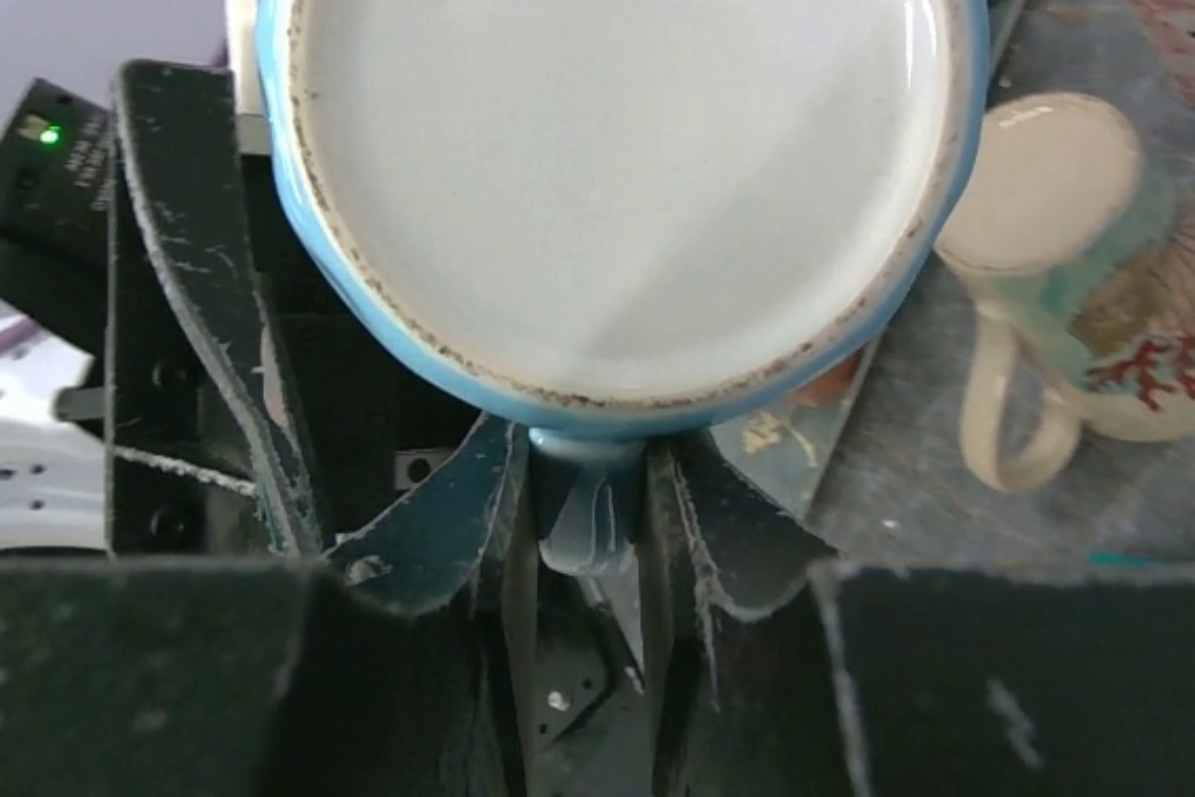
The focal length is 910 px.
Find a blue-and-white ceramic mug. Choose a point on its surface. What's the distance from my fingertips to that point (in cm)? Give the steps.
Where the fingertips would meet: at (592, 396), depth ≈ 15.0 cm
Blue-and-white ceramic mug: at (622, 43), depth ≈ 9.3 cm
Forward = object depth - fingertip depth = 9.3 - 15.0 = -5.7 cm
Right of the fingertips ≈ 0.4 cm
Down from the fingertips ≈ -4.2 cm
Straight-line distance = sqrt(forward^2 + right^2 + down^2) = sqrt((-5.7)^2 + 0.4^2 + (-4.2)^2) = 7.1 cm
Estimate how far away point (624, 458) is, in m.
0.11
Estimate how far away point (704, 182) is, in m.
0.10
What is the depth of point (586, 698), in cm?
51.2
